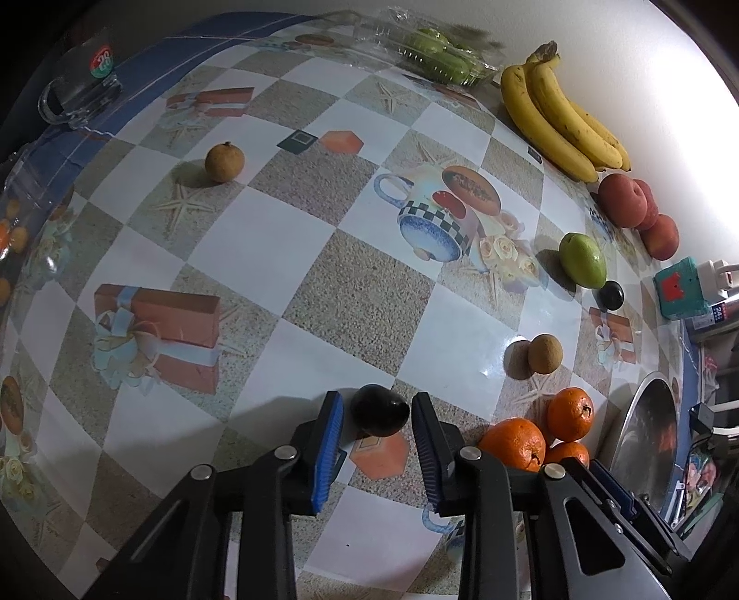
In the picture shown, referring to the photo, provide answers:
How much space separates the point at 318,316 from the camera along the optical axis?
145mm

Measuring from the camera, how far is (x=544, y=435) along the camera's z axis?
6.43 inches

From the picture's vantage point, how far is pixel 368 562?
0.389ft

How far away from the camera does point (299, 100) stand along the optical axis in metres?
0.18

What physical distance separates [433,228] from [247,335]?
0.13 meters

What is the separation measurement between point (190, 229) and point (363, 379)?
13.5 centimetres

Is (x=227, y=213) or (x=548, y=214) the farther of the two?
(x=548, y=214)

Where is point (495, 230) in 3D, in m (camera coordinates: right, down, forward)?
(0.090, -0.071, 0.190)

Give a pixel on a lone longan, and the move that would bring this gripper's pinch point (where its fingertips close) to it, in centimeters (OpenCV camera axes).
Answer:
[224, 162], offset (-8.9, -13.2, 0.1)

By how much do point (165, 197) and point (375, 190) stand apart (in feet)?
0.47

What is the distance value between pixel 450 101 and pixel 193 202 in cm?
26.3

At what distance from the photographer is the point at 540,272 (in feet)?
0.63

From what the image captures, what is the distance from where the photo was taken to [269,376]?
0.13 metres

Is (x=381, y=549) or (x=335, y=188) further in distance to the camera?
(x=335, y=188)

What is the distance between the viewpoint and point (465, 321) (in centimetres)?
16.6

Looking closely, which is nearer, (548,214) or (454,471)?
(454,471)

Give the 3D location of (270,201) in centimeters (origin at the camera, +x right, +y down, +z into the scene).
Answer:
(-6.3, -7.5, 15.3)

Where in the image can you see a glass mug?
(79,97)

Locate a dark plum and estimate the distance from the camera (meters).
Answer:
(381,413), 0.124 meters

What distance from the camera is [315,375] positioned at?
138mm
